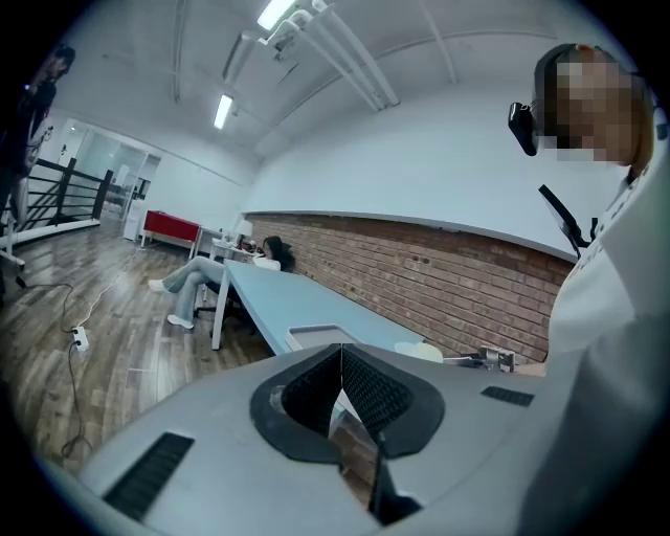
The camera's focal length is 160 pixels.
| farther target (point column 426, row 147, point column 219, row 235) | Point column 219, row 235 |
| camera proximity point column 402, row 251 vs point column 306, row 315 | Point column 306, row 315 |
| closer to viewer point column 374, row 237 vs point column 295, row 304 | Point column 295, row 304 |
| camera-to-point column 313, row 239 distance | 172 cm |
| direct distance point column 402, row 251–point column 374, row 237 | 27 cm |
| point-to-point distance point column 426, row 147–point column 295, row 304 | 140 cm |
